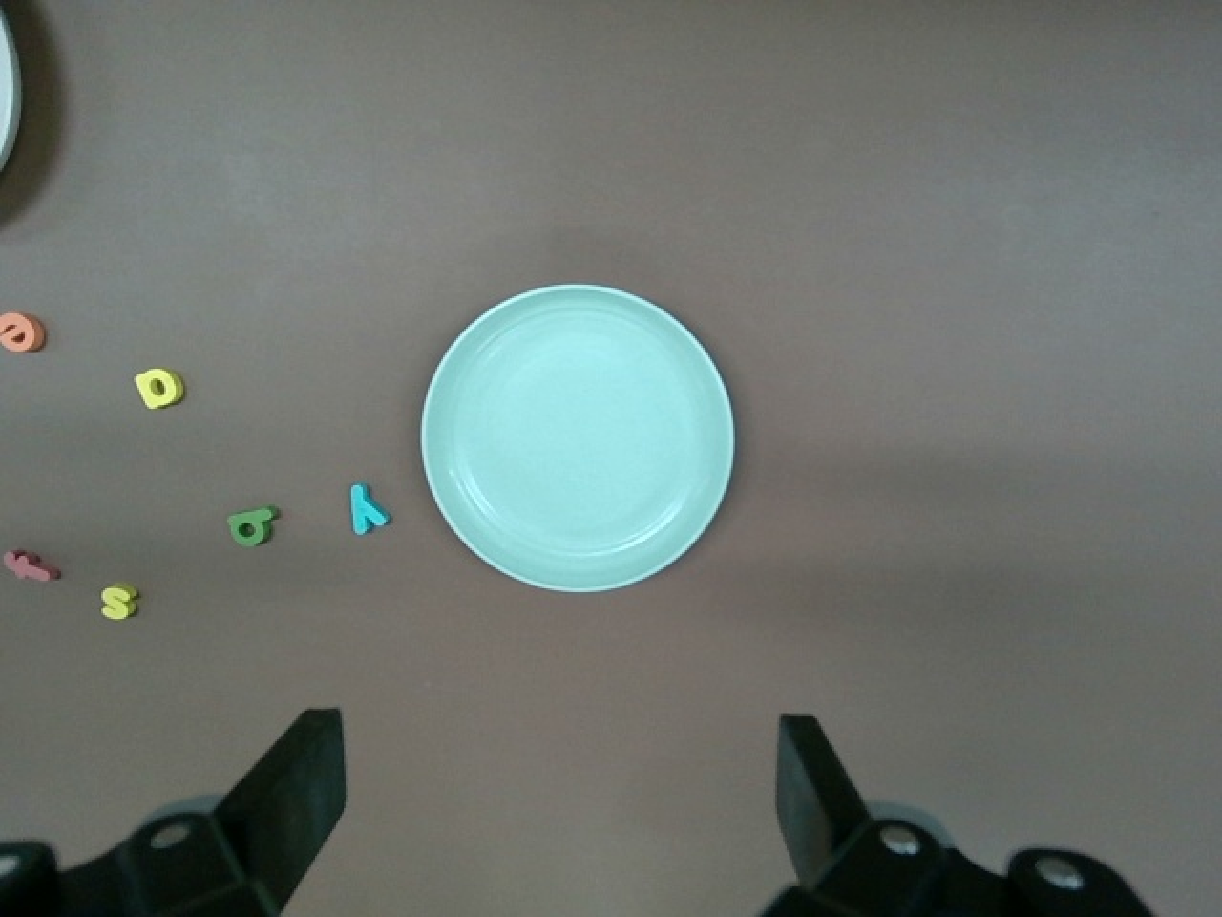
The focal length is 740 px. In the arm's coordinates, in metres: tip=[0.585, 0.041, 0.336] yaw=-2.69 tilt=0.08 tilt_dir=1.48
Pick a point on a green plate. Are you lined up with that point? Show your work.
Green plate: at (575, 436)
Where the gripper would land: (613, 461)
Offset right in the image ≈ -0.025 m
Offset up in the image ≈ 0.018 m
Image right, in the arm's axes = (cos(yaw), sin(yaw)) = (cos(-2.69), sin(-2.69)) = (-0.900, -0.436)
Image up, in the arm's axes = (-sin(yaw), cos(yaw)) = (0.436, -0.900)
Move = offset right × image right + offset up × image up = -0.025 × (-0.900, -0.436) + 0.018 × (0.436, -0.900) = (0.030, -0.005) m
Target = tip + move = (0.585, 0.041) + (0.030, -0.005) = (0.615, 0.036) m
Distance to move = √(0.030² + (-0.005)²) = 0.030 m
Lined up (within 0.02 m)? 0.030 ≥ 0.02, so no
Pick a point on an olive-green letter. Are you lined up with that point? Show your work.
Olive-green letter: at (252, 526)
Where the gripper would land: (613, 461)
Offset right in the image ≈ -0.254 m
Offset up in the image ≈ -0.046 m
Image right, in the arm's axes = (cos(yaw), sin(yaw)) = (cos(-2.69), sin(-2.69)) = (-0.900, -0.436)
Image up, in the arm's axes = (-sin(yaw), cos(yaw)) = (0.436, -0.900)
Move = offset right × image right + offset up × image up = -0.254 × (-0.900, -0.436) + (-0.046) × (0.436, -0.900) = (0.209, 0.152) m
Target = tip + move = (0.585, 0.041) + (0.209, 0.152) = (0.794, 0.193) m
Distance to move = √(0.209² + 0.152²) = 0.258 m
Lined up (within 0.02 m)? 0.258 ≥ 0.02, so no
